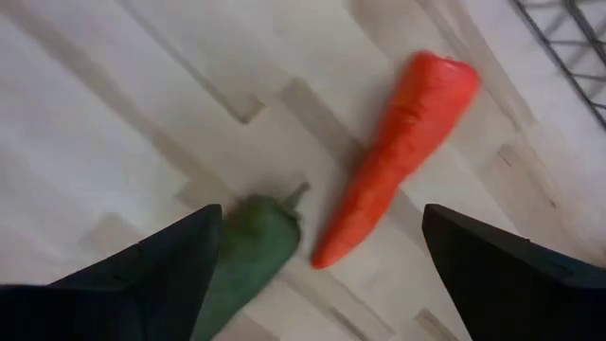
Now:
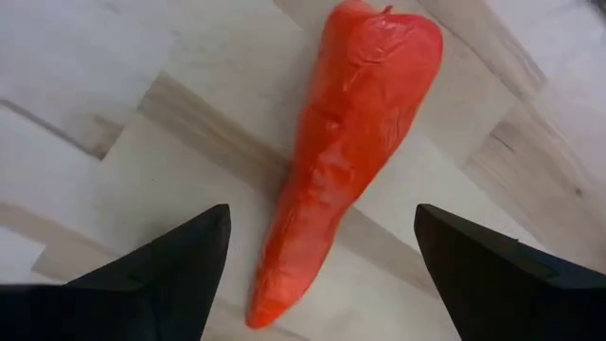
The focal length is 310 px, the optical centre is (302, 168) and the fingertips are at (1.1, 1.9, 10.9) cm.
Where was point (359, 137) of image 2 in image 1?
[420, 134]
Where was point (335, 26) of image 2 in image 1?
[419, 62]
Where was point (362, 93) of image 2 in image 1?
[428, 104]
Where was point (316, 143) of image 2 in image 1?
[395, 132]
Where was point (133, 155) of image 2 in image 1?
[266, 126]
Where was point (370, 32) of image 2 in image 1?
[438, 68]
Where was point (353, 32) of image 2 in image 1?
[428, 67]
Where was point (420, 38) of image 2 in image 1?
[470, 74]
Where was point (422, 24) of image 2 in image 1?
[469, 69]
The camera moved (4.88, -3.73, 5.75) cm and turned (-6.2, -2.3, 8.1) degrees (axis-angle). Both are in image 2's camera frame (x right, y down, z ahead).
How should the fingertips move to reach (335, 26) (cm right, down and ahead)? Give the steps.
In image 1: (419, 62)
Lens distortion: small
Without the rotation = (419, 62) rotated by (6.2, 2.3, -8.1) degrees = (420, 3)
Disparity in x = 420 - 335 = 85 px
Pixels from centre = 420 - 302 = 118 px
Depth = (focal length * move right - pixels from centre * move ahead) / disparity = (310 * 4.88 - 118 * 5.75) / 85 = (1512.8 - 678.5) / 85 = 834.3 / 85 = 9.8 cm
Right of the camera = (x - centre x) * depth / focal length = (335 - 302) * 9.8 / 310 = 1.0 cm
Down from the camera = (y - centre y) * depth / focal length = (26 - 168) * 9.8 / 310 = -4.5 cm
From the fingertips = (right, down, depth) - fingertips = (1.0, -4.5, 9.8) - (1.1, 1.9, 10.9) = (-0.1, -6.4, -1.1) cm
Between the fingers? no
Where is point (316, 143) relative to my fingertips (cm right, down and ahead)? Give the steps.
In image 1: (395, 132)
Lens distortion: small
Without the rotation = (395, 132) rotated by (6.2, 2.3, -8.1) degrees = (402, 83)
Disparity in x = 402 - 316 = 86 px
Pixels from centre = 402 - 302 = 100 px
Depth = (focal length * move right - pixels from centre * move ahead) / disparity = (310 * 4.88 - 100 * 5.75) / 86 = (1512.8 - 575) / 86 = 937.8 / 86 = 10.9 cm
Right of the camera = (x - centre x) * depth / focal length = (316 - 302) * 10.9 / 310 = 0.5 cm
Down from the camera = (y - centre y) * depth / focal length = (143 - 168) * 10.9 / 310 = -0.9 cm
From the fingertips = (right, down, depth) - fingertips = (0.5, -0.9, 10.9) - (1.1, 1.9, 10.9) = (-0.6, -2.8, 0.0) cm
Between the fingers? no
